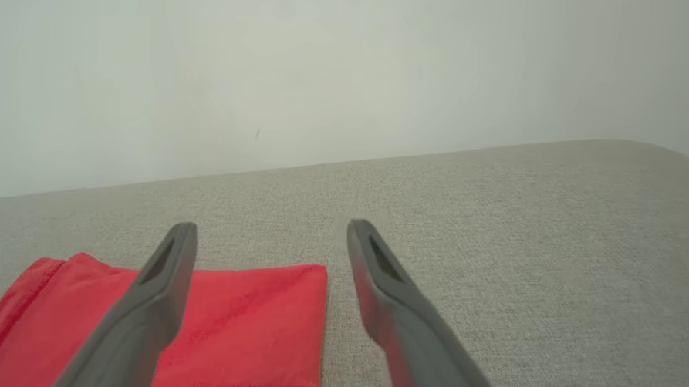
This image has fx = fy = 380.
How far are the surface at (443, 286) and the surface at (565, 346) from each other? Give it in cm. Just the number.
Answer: 7.1
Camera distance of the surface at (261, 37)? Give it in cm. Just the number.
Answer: 53.8
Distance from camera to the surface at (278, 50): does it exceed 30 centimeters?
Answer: Yes
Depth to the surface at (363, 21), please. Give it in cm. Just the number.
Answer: 53.5
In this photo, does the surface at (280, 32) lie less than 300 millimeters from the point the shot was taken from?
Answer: No
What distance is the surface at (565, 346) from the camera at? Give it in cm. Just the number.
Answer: 21.6
